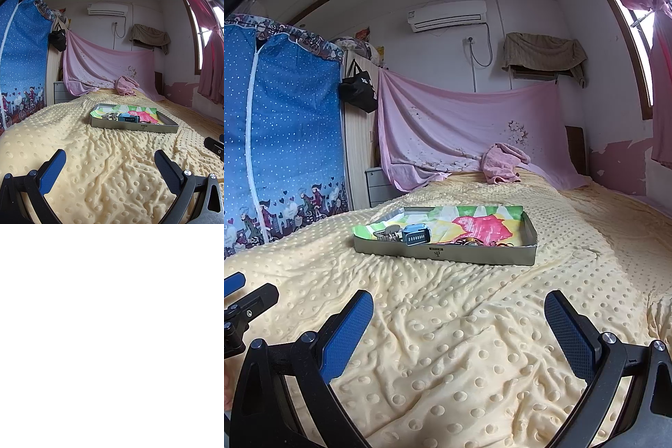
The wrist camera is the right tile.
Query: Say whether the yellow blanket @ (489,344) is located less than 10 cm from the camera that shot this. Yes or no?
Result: No
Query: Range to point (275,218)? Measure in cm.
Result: 73.0 cm
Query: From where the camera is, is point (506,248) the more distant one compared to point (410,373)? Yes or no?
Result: Yes
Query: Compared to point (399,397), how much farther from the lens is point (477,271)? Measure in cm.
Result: 18.9 cm
